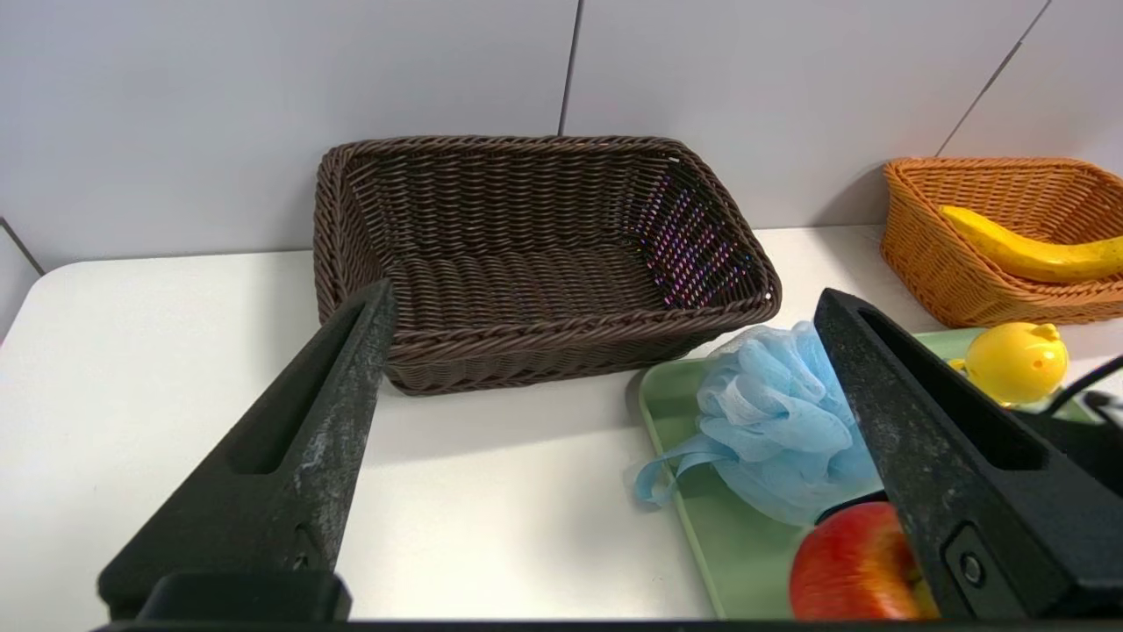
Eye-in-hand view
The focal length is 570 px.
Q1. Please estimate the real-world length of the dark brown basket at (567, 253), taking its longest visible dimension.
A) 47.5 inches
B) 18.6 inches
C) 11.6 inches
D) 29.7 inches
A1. C) 11.6 inches

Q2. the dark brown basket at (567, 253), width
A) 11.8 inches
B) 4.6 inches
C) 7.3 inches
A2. C) 7.3 inches

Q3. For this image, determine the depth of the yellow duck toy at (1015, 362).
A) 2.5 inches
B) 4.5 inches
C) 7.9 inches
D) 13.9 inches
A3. D) 13.9 inches

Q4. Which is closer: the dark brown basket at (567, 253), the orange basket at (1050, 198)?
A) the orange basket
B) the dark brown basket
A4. B) the dark brown basket

